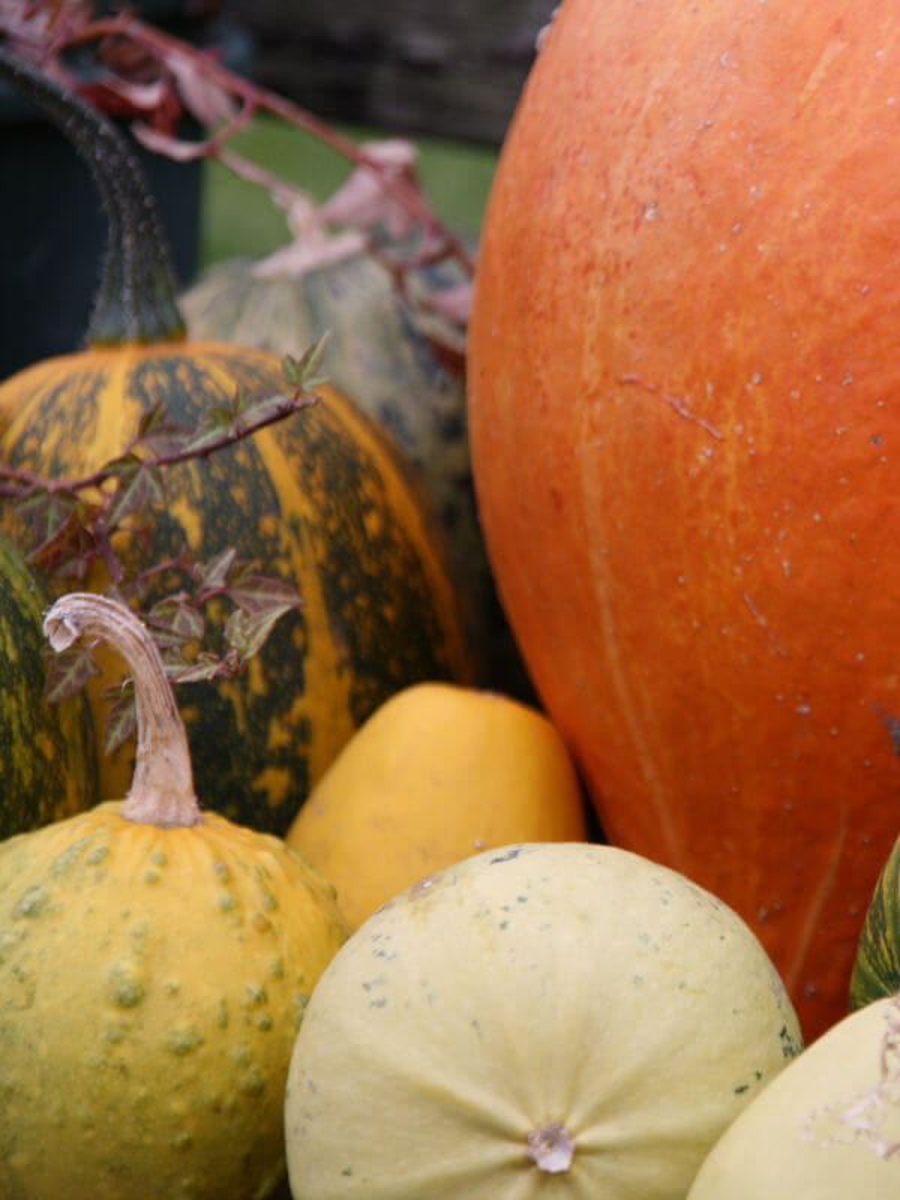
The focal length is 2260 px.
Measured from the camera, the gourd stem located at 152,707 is five hundred ninety-two millimetres away.
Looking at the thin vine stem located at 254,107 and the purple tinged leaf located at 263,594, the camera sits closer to the purple tinged leaf.
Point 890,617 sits six hundred eleven millimetres from the camera.
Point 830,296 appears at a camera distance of six hundred seven millimetres.
